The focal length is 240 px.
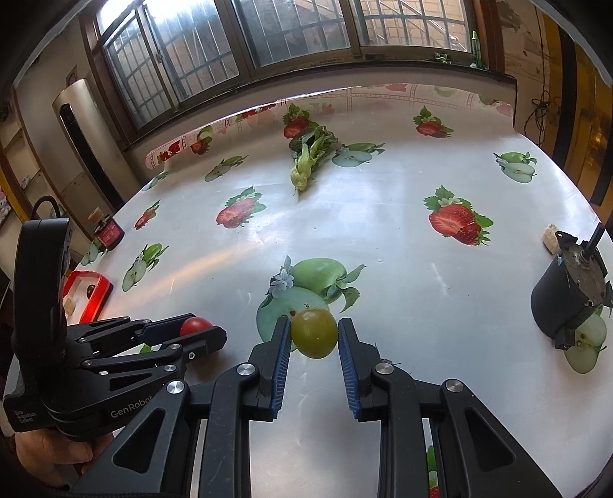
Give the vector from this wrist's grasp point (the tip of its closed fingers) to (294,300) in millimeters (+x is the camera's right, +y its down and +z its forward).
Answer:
(-16, -7, 62)

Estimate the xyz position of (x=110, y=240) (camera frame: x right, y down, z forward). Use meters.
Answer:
(-0.416, -0.048, 0.352)

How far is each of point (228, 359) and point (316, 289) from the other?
9.2 cm

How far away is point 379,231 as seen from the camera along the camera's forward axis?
21.8cm

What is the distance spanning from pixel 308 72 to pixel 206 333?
47.87 inches

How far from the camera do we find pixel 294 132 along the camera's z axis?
0.427 m

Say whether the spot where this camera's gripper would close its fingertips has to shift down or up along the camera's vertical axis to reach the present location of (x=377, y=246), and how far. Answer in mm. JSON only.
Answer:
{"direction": "up", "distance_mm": 52}

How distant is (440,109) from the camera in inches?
13.21

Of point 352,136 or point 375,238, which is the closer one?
point 375,238

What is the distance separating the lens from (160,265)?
27.0 centimetres

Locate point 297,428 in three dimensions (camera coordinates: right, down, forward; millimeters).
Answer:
(-10, 107, 126)

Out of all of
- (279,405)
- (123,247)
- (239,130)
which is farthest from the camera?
(239,130)

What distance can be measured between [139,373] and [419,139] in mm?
450

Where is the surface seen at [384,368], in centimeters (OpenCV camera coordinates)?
(2.6, 3.8, 7.6)

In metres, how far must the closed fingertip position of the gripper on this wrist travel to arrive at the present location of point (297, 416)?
0.065

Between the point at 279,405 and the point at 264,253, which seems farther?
the point at 264,253

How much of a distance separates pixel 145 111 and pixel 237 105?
1173 millimetres

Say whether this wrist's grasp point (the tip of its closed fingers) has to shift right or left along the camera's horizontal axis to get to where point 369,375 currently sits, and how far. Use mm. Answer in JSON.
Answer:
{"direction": "right", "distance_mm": 19}

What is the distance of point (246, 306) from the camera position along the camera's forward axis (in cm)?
19.8

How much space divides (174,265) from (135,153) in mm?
2045

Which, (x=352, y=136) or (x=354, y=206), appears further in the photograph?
(x=352, y=136)

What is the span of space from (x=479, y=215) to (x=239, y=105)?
1.362 meters

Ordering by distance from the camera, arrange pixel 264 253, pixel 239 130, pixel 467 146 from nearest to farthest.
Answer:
pixel 264 253 < pixel 467 146 < pixel 239 130

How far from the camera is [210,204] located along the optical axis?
33.5 centimetres

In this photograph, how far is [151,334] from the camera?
0.491ft

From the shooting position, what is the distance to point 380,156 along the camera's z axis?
0.313m

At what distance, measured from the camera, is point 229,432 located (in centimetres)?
4.7
